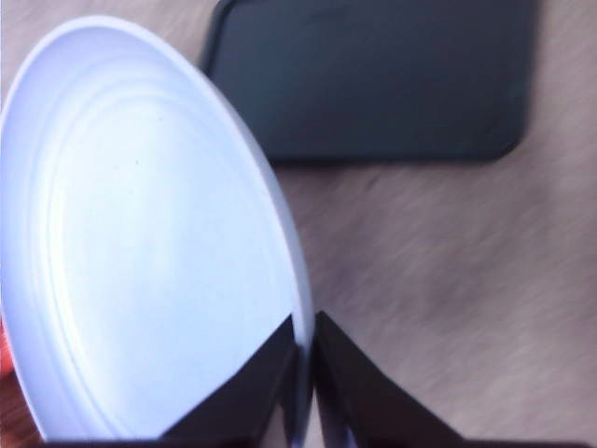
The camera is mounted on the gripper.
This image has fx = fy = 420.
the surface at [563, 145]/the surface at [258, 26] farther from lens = The surface at [258, 26]
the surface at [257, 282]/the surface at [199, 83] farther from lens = The surface at [257, 282]
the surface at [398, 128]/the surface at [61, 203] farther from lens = The surface at [398, 128]
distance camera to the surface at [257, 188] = 0.096 m
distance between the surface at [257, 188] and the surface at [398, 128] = 0.182 m
